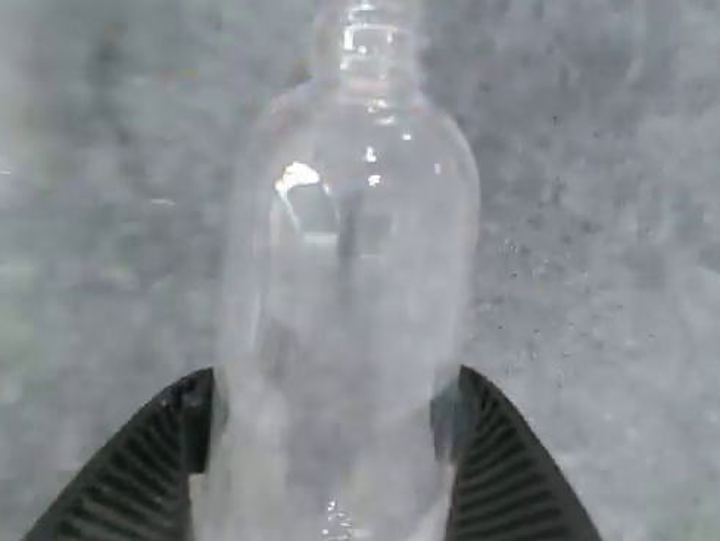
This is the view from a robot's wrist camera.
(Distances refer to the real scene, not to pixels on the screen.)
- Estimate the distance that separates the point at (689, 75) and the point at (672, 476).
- Approximately 13.8 centimeters.
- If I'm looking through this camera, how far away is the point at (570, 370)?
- Approximately 22.3 centimeters.
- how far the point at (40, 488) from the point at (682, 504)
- Approximately 21.9 centimeters.
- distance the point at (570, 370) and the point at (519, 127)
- Approximately 8.2 centimeters.
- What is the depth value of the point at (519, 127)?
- Approximately 20.5 centimeters.
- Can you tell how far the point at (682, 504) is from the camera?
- Approximately 24.3 centimeters.
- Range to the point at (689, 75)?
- Approximately 21.3 centimeters.
